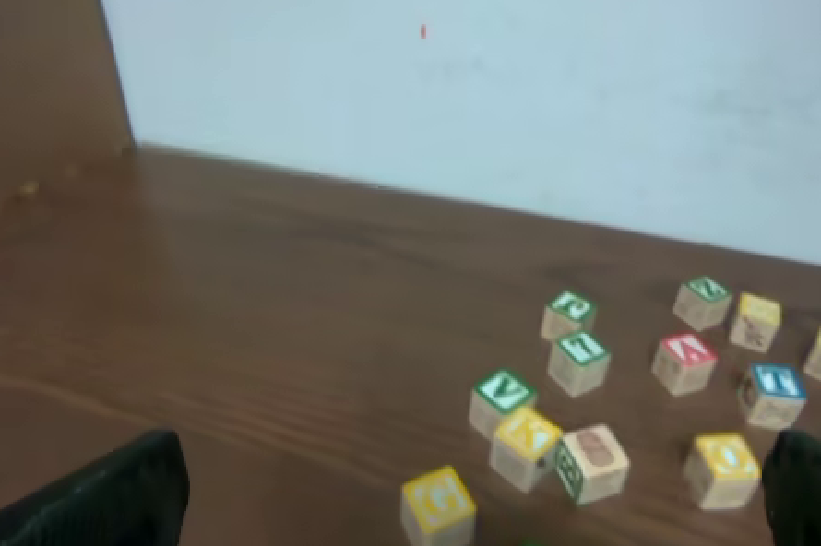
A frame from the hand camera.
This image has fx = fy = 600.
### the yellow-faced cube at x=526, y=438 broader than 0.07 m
no

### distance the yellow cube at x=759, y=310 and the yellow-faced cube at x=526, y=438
I'd say 0.239 m.

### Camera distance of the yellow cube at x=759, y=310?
Maybe 0.470 m.

